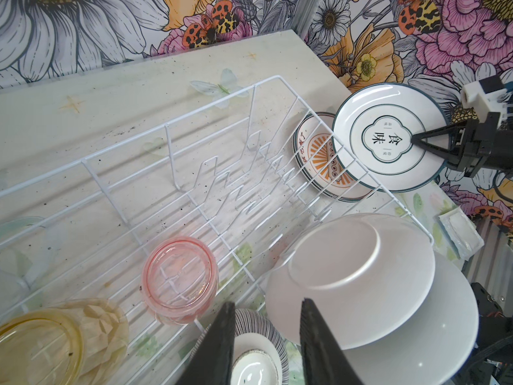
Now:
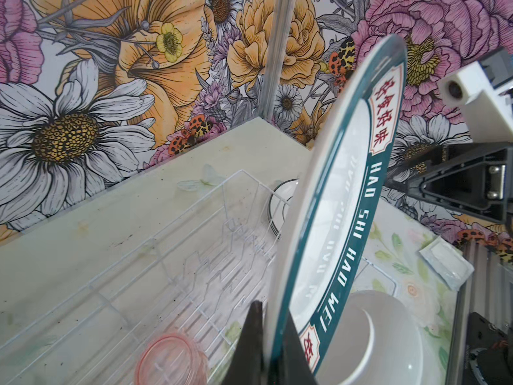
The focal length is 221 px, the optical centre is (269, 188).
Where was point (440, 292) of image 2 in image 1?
[449, 258]
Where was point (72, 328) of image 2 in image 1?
[61, 213]
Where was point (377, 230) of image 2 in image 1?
[401, 188]
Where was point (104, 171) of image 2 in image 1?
[103, 41]
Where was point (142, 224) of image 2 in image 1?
[148, 118]
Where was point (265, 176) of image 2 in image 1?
[292, 100]
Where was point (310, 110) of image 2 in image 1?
[357, 34]
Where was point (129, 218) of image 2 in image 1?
[131, 107]
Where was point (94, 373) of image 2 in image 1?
[87, 265]
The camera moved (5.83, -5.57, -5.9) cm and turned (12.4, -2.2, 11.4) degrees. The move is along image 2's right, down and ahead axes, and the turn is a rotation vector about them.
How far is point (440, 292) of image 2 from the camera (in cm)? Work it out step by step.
Match in image 1: (449, 258)
Lens distortion: small, but non-square pixels can throw off triangulation
Estimated depth ~ 47.8 cm
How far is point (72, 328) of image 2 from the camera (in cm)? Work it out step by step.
Match in image 1: (61, 213)
Lens distortion: small, but non-square pixels can throw off triangulation
Estimated depth ~ 32.9 cm
